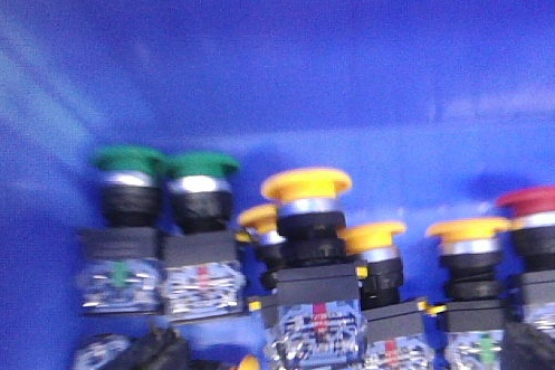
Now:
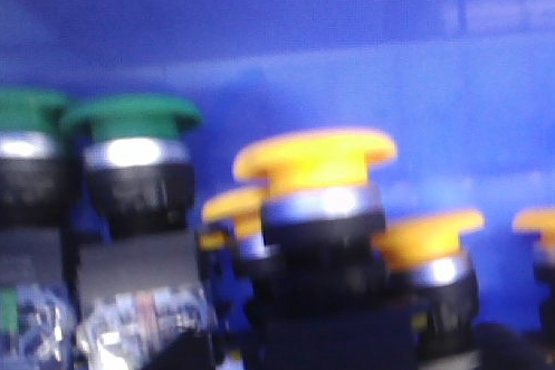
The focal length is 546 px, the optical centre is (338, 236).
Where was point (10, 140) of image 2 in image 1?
[127, 175]
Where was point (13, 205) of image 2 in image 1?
[126, 212]
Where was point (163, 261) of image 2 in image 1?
[214, 246]
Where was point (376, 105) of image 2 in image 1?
[345, 164]
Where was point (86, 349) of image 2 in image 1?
[165, 298]
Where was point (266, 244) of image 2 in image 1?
[278, 229]
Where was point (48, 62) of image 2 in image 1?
[148, 132]
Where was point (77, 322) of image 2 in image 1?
[161, 282]
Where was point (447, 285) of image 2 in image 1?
[382, 261]
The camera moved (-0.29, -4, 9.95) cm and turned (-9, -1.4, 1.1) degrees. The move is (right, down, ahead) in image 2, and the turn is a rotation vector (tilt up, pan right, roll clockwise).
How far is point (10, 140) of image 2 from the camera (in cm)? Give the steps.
Match in image 1: (127, 175)
Lens distortion: small
Corrected for the turn = (127, 175) rotated by (9, 1.4, -1.1) degrees = (134, 91)
Shift in x = 134 − 10 = 124 px
Pixels from centre = 134 − 338 = -204 px
Depth = (focal length × move right − pixels from centre × move ahead) ÷ shift = (546 × (-0.29) − (-204) × 9.95) ÷ 124 = (-158.34 − (-2029.8)) ÷ 124 = 1871.46 ÷ 124 = 15.1 cm
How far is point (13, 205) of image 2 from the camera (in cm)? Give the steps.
Match in image 1: (126, 212)
Lens distortion: small
Corrected for the turn = (126, 212) rotated by (9, 1.4, -1.1) degrees = (136, 129)
Shift in x = 136 − 13 = 123 px
Pixels from centre = 136 − 338 = -202 px
Depth = (focal length × move right − pixels from centre × move ahead) ÷ shift = (546 × (-0.29) − (-202) × 9.95) ÷ 123 = (-158.34 − (-2009.9)) ÷ 123 = 1851.56 ÷ 123 = 15.1 cm
